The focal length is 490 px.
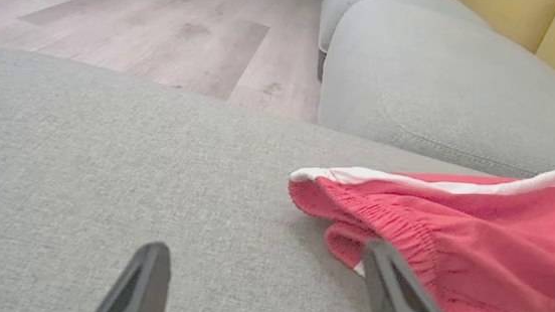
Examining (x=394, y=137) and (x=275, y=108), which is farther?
(x=275, y=108)

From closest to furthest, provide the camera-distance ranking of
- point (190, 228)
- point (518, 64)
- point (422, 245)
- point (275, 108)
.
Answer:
point (422, 245) → point (190, 228) → point (518, 64) → point (275, 108)

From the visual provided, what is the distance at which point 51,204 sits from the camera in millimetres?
241

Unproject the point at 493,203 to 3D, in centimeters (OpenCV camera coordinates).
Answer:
(13.3, 3.0, 30.4)

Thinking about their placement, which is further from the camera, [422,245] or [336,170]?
[336,170]

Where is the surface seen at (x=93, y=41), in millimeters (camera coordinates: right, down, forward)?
(-573, -352, 1561)

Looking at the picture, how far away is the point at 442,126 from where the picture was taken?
64.3cm

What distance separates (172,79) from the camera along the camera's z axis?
1466 mm

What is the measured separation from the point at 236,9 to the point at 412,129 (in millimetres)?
2033

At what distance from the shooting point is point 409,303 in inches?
3.40

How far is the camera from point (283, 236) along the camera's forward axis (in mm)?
262

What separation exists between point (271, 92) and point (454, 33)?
2.026 ft

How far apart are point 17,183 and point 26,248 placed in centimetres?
5.2

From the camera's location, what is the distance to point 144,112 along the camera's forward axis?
368mm

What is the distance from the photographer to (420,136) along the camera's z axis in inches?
24.66

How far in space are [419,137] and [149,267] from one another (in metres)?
0.57

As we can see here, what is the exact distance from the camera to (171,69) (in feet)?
5.05
